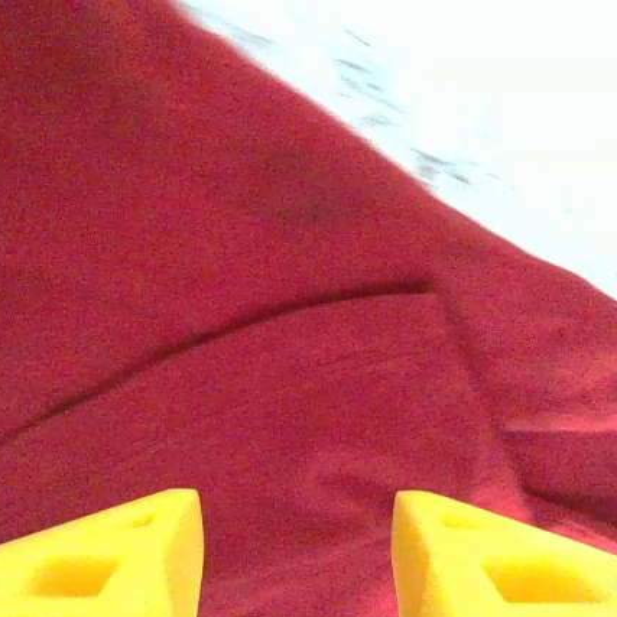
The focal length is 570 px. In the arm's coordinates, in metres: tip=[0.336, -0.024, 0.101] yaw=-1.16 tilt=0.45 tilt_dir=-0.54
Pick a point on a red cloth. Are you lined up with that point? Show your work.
Red cloth: pixel (129, 278)
Going straight down, the gripper lands at: (201, 380)
Error right in the picture ≈ -0.018 m
Error up in the picture ≈ 0.031 m
Picture right, in the arm's axes = (cos(yaw), sin(yaw)) = (cos(-1.16), sin(-1.16)) = (0.399, -0.917)
Picture up, in the arm's axes = (-sin(yaw), cos(yaw)) = (0.917, 0.399)
Move = error right · picture right + error up · picture up = -0.018 · (0.399, -0.917) + 0.031 · (0.917, 0.399) = (0.021, 0.029) m
New position = tip + move = (0.336, -0.024) + (0.021, 0.029) = (0.357, 0.005) m
Length of the move = √(0.021² + 0.029²) = 0.036 m
Lined up (within 0.02 m)? 0.036 ≥ 0.02, so no
